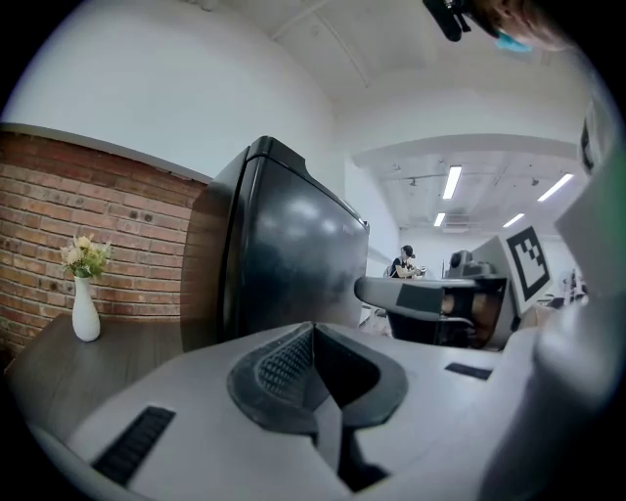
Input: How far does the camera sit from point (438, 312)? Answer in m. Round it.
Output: 0.08 m
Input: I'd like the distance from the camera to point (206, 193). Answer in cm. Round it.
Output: 26 cm
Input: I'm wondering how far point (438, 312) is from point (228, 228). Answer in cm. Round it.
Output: 21 cm
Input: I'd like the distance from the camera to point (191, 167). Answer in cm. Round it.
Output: 49 cm
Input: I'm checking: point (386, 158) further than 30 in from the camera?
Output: yep
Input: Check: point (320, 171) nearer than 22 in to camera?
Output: nope
